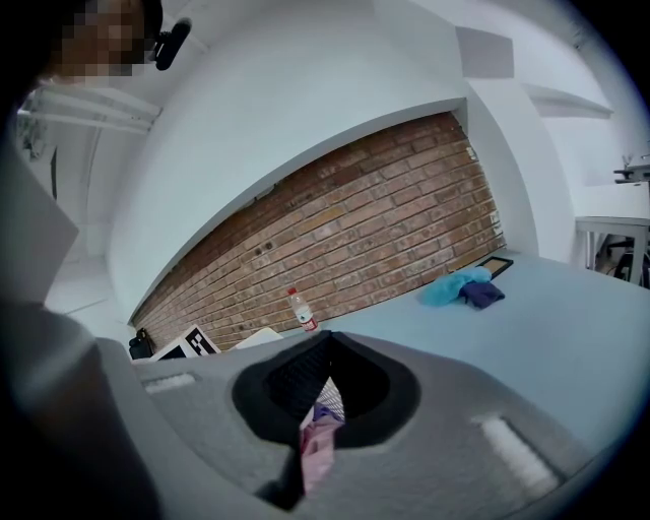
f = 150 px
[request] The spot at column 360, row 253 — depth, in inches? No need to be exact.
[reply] 25 in from the camera.
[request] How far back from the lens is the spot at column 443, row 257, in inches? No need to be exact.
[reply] 22 in, roughly.
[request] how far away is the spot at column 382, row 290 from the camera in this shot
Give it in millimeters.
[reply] It's roughly 636 mm from the lens.
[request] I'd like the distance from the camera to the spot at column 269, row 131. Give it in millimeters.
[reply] It's 479 mm away.
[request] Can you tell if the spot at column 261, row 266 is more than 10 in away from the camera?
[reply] yes
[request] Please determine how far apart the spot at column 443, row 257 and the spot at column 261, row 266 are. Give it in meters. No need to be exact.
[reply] approx 0.84 m
